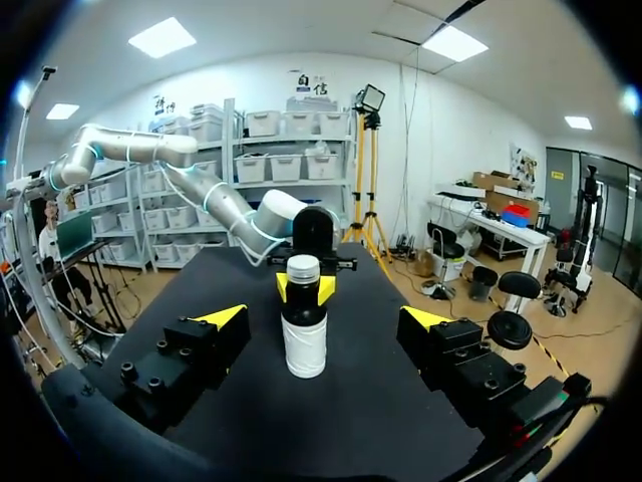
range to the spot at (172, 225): 1.7 m
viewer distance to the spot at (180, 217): 1.7 m
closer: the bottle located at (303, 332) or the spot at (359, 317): the bottle located at (303, 332)
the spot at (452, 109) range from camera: 2.0 m
